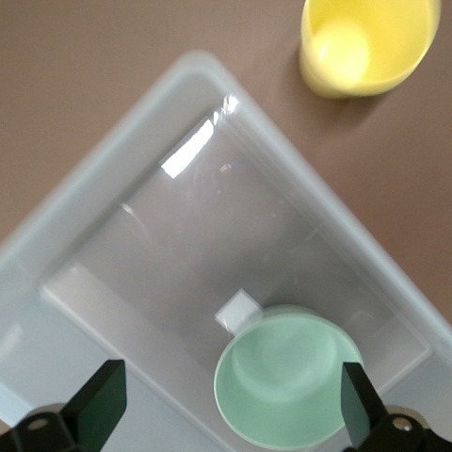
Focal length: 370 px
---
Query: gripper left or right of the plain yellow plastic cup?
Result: left
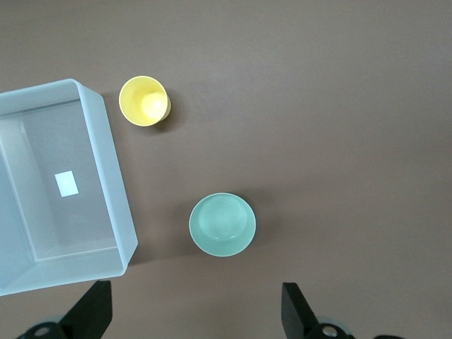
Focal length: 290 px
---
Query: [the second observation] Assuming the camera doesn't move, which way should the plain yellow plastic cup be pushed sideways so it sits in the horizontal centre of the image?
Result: right
